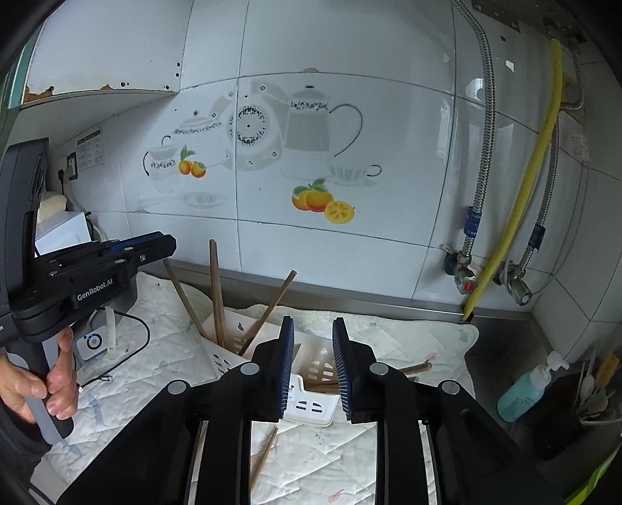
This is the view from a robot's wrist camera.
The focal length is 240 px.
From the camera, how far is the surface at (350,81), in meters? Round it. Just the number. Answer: 0.26
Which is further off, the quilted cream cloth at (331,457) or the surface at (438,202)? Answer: surface at (438,202)
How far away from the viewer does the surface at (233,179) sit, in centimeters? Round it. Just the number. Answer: 37
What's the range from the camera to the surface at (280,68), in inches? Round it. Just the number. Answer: 10
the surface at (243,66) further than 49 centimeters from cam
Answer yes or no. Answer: no
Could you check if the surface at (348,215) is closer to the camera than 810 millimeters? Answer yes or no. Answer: yes
